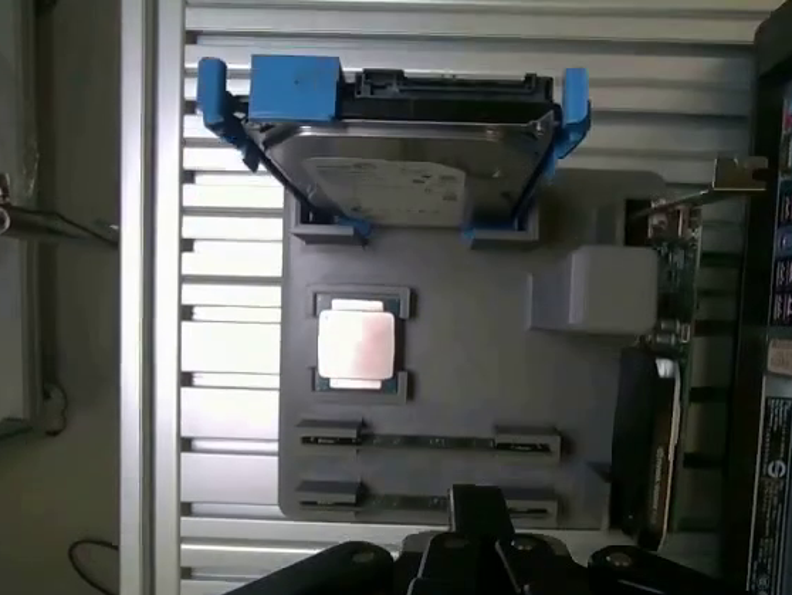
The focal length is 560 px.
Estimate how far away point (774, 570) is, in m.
0.310
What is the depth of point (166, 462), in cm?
33.7
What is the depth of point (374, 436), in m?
0.321
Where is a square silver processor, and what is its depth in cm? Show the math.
Location: (355, 340)
Edge pixels: (356, 310), (356, 388)
Apparent size = 388 − 310 = 78 px
True size ≈ 4.3 cm
Depth = focal length × true size ÷ apparent size = 560 × 4.3 ÷ 78 = 30.9 cm
